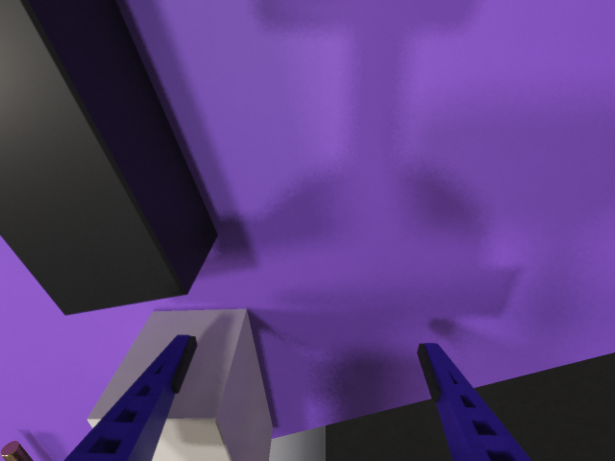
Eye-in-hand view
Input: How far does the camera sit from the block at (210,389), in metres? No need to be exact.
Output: 0.10
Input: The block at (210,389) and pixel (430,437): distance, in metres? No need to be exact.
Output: 2.07
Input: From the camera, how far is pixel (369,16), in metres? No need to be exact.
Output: 0.08
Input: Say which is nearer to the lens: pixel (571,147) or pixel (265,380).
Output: pixel (571,147)
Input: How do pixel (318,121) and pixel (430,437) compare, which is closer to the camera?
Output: pixel (318,121)
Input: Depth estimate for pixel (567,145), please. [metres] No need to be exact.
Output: 0.10
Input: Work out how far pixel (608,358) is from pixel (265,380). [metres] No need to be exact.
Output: 1.86
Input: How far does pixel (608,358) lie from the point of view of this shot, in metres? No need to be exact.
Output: 1.42
